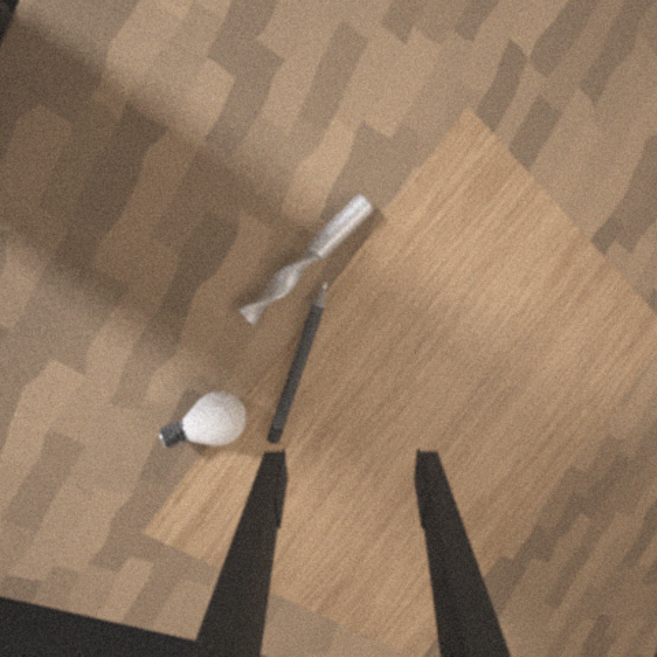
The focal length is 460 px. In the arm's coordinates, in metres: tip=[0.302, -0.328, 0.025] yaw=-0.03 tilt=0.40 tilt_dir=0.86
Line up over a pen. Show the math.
Pen: at (297, 367)
Going straight down, the gripper lands at: (304, 374)
Error right in the picture ~ -0.004 m
Error up in the picture ~ 0.007 m
Picture right, in the arm's axes = (cos(yaw), sin(yaw)) = (cos(-0.03), sin(-0.03)) = (1.000, -0.030)
Picture up, in the arm's axes = (-sin(yaw), cos(yaw)) = (0.030, 1.000)
Move = error right * picture right + error up * picture up = -0.004 * (1.000, -0.030) + 0.007 * (0.030, 1.000) = (-0.004, 0.007) m
Target = tip + move = (0.302, -0.328) + (-0.004, 0.007) = (0.298, -0.321) m
Length of the move = sqrt((-0.004)**2 + 0.007**2) = 0.008 m
Lined up already (within 0.02 m)? 0.008 < 0.02, so yes
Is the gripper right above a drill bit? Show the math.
Drill bit: at (311, 253)
Going straight down, the gripper lands at: (304, 374)
Error right in the picture ~ 0.004 m
Error up in the picture ~ 0.065 m
Picture right, in the arm's axes = (cos(yaw), sin(yaw)) = (cos(-0.03), sin(-0.03)) = (1.000, -0.030)
Picture up, in the arm's axes = (-sin(yaw), cos(yaw)) = (0.030, 1.000)
Move = error right * picture right + error up * picture up = 0.004 * (1.000, -0.030) + 0.065 * (0.030, 1.000) = (0.006, 0.065) m
Target = tip + move = (0.302, -0.328) + (0.006, 0.065) = (0.308, -0.263) m
Length of the move = sqrt(0.006**2 + 0.065**2) = 0.065 m
Lined up (within 0.02 m)? 0.065 >= 0.02, so no
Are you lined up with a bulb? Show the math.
Bulb: at (207, 422)
Going straight down, the gripper lands at: (304, 374)
Error right in the picture ~ -0.050 m
Error up in the picture ~ -0.011 m
Picture right, in the arm's axes = (cos(yaw), sin(yaw)) = (cos(-0.03), sin(-0.03)) = (1.000, -0.030)
Picture up, in the arm's axes = (-sin(yaw), cos(yaw)) = (0.030, 1.000)
Move = error right * picture right + error up * picture up = -0.050 * (1.000, -0.030) + (-0.011) * (0.030, 1.000) = (-0.050, -0.009) m
Target = tip + move = (0.302, -0.328) + (-0.050, -0.009) = (0.252, -0.337) m
Length of the move = sqrt((-0.050)**2 + (-0.009)**2) = 0.051 m
Lined up (within 0.02 m)? 0.051 >= 0.02, so no
